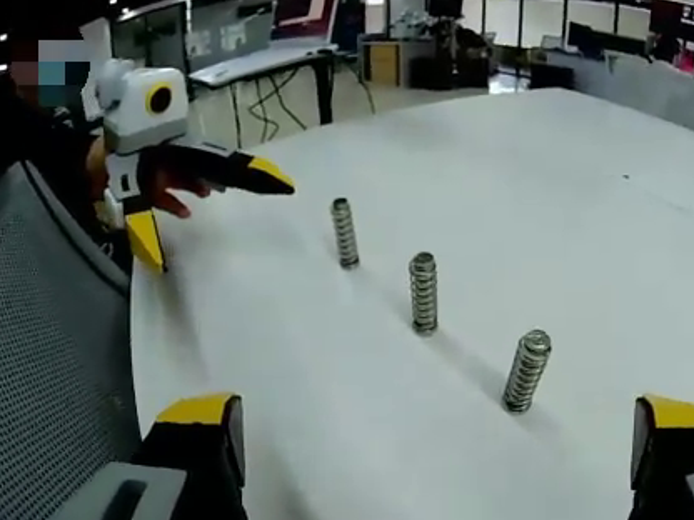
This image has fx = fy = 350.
Guess how far point (449, 32) is from the lens.
a. 6452mm
b. 3891mm
b.
How much further away from here is point (244, 45) than point (439, 252)?
a. 2048mm
b. 4063mm
c. 8064mm
b.
Work out whether point (386, 234) or point (356, 29) is the more distant one.
a. point (356, 29)
b. point (386, 234)
a.
how far is it point (386, 234) to point (439, 252)
a. 57mm
b. 30mm
c. 15mm
d. 8mm
a.
What's the distance between point (356, 29) and point (449, 32)?
a. 2474mm
b. 1660mm
b.
Judging from the image, how far is point (244, 45) from point (596, 500)?
a. 3164mm
b. 5583mm
b.
Tell me the distance between the camera and point (596, 500).
a. 77mm
b. 152mm
c. 108mm
d. 55mm
c.
